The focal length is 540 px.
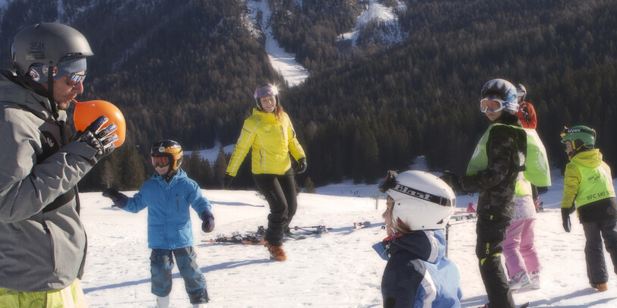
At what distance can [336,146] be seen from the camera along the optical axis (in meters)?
66.4

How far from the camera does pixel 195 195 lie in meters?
5.61

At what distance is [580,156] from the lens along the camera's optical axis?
608 cm

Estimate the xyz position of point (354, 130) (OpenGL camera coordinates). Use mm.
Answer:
(5408, 2848, -66255)

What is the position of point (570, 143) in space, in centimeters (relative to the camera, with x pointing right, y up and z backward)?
(283, 11, -620)

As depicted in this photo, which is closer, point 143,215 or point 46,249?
point 46,249

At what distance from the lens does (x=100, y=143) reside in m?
2.45

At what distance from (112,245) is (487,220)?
31.3 ft

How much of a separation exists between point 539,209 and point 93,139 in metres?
11.9

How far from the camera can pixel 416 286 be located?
2.68 meters

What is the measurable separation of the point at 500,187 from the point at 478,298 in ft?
5.70

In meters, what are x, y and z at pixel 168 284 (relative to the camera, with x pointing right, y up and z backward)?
(-1.47, -1.37, -5.55)

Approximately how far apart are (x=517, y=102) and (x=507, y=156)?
0.55 metres

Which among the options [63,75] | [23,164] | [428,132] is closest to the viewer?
[23,164]

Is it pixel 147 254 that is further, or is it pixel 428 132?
pixel 428 132

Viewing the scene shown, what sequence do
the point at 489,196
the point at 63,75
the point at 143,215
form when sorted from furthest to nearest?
1. the point at 143,215
2. the point at 489,196
3. the point at 63,75

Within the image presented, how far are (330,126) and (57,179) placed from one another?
66.5m

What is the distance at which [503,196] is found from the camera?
4608 millimetres

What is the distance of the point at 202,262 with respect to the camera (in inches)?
339

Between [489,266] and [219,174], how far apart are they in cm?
6068

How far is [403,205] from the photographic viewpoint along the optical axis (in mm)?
2944

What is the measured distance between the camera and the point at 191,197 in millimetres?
5592

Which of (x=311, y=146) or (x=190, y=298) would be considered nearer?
(x=190, y=298)
